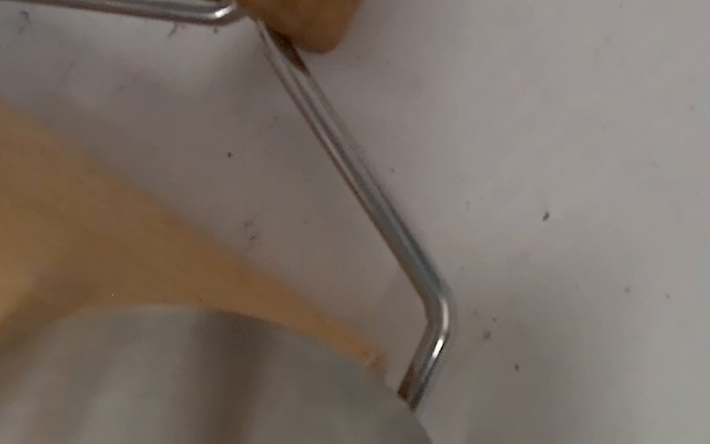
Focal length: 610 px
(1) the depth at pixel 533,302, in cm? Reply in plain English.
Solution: In camera coordinates, pixel 533,302 has a depth of 10.8 centimeters.
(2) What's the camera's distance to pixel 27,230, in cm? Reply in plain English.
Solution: Pixel 27,230 is at a depth of 10.3 centimeters.
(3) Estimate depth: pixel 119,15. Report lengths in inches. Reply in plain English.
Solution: Measured from the camera, pixel 119,15 is 5.2 inches away.
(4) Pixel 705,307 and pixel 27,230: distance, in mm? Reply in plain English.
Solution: From pixel 705,307 to pixel 27,230 it is 112 millimeters.
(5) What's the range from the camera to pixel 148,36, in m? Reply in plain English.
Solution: Pixel 148,36 sits 0.130 meters from the camera.
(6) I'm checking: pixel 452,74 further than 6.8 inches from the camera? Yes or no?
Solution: no
